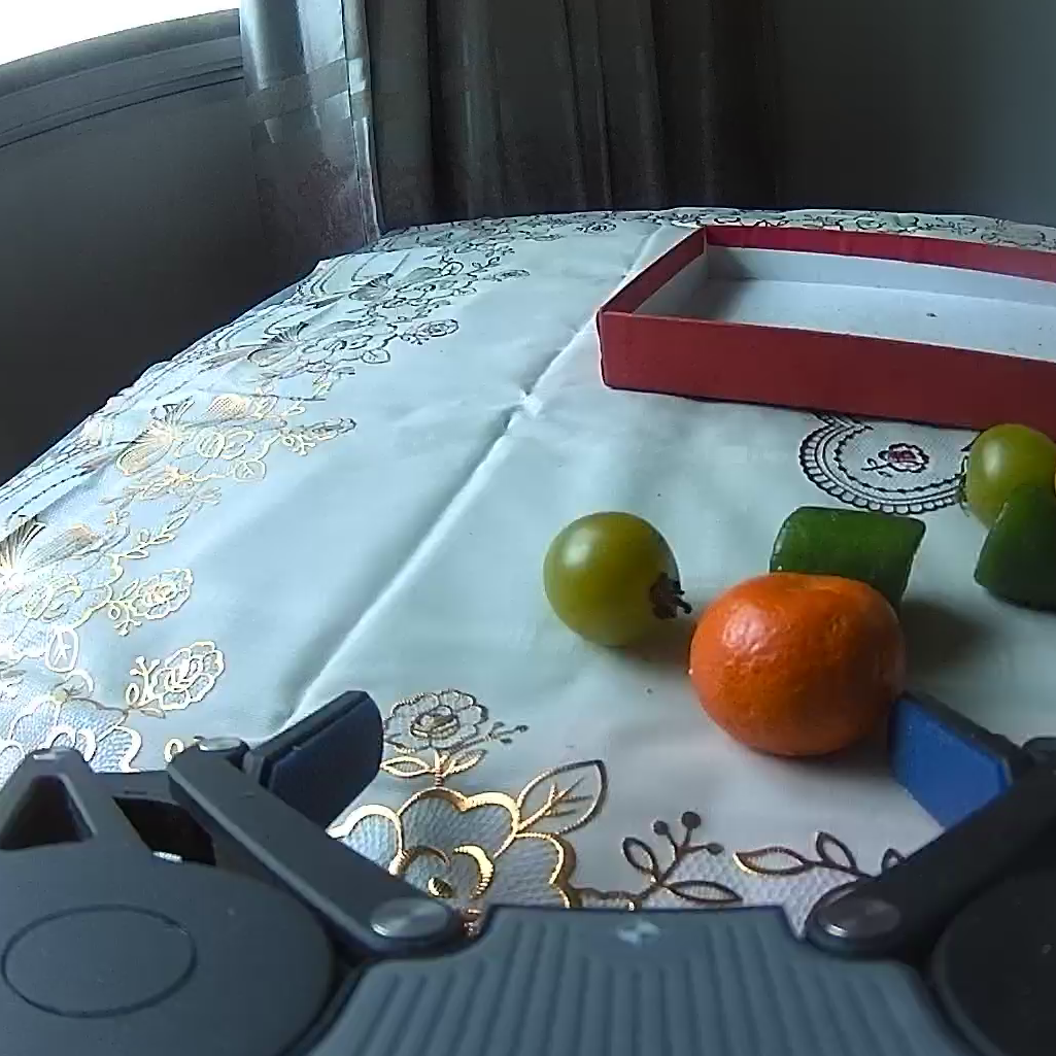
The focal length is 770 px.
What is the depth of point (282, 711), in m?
0.176
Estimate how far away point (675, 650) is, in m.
0.191
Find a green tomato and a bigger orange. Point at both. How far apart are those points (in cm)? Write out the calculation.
Green tomato: pixel (609, 569), depth ≈ 18.0 cm
Bigger orange: pixel (798, 661), depth ≈ 14.0 cm
Difference in the image plane ≈ 4.0 cm
Depth difference = 18.0 − 14.0 = 4.0 cm
Total distance = √(difference in the image plane² + depth difference²) = √(4.0² + 4.0²) = 5.7 cm
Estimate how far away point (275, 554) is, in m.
0.237
